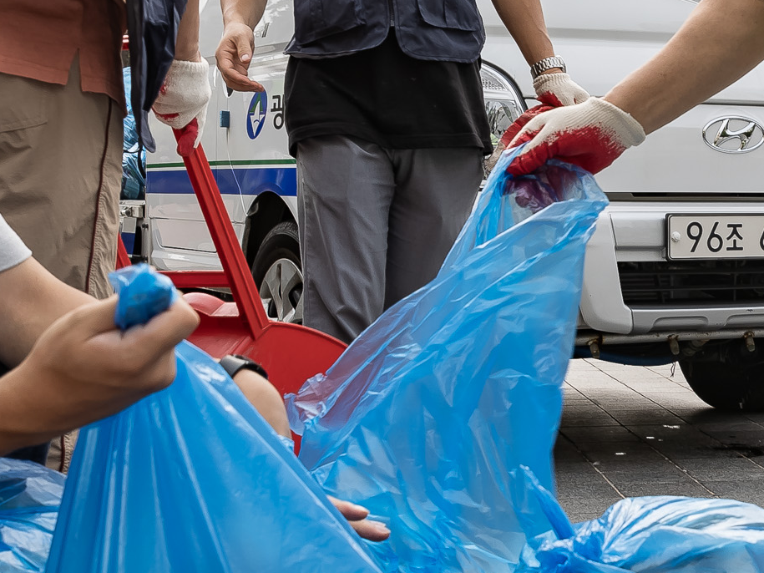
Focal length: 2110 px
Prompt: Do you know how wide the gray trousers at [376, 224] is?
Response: Around 0.34 metres

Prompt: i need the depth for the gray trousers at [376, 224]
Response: Around 3.33 metres

